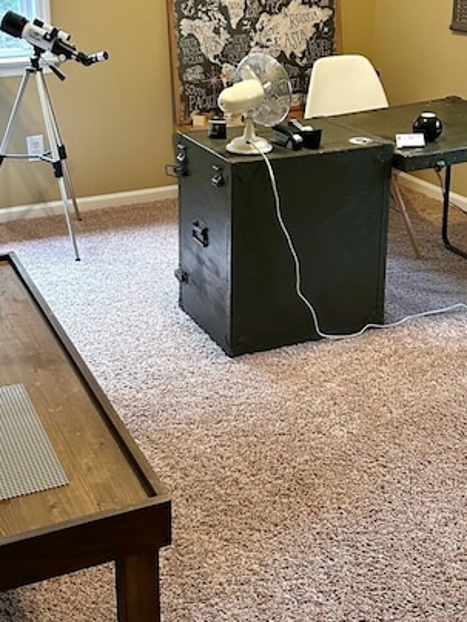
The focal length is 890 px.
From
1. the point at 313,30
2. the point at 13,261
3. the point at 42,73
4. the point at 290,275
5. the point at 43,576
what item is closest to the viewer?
the point at 43,576

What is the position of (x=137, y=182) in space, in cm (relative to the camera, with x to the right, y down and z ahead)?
(-51, -68, 468)

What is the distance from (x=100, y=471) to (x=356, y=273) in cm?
179

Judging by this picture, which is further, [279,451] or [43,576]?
[279,451]

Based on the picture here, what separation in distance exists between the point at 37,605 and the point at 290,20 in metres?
3.45

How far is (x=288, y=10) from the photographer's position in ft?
15.3

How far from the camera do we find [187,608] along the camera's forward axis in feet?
7.02

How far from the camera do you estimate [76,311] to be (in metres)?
3.54

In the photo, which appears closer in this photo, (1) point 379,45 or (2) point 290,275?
(2) point 290,275

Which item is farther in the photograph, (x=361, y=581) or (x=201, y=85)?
(x=201, y=85)

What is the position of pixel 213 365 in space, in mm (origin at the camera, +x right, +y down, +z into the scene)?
(-71, 180, 3162)

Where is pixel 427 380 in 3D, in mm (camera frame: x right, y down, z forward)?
(646, 222, 3076)

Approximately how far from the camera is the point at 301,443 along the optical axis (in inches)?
108

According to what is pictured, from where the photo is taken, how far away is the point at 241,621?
2.11 meters

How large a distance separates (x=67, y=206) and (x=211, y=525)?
209 centimetres

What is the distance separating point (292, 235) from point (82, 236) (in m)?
1.53

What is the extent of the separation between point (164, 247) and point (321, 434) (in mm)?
1626

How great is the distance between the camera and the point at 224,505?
2472 mm

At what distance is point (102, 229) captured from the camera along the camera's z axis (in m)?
4.37

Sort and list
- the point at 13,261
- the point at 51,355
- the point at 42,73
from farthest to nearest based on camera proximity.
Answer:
the point at 42,73, the point at 13,261, the point at 51,355

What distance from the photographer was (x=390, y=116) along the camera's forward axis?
356 cm

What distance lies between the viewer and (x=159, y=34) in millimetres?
4415

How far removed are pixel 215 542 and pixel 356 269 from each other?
127 centimetres
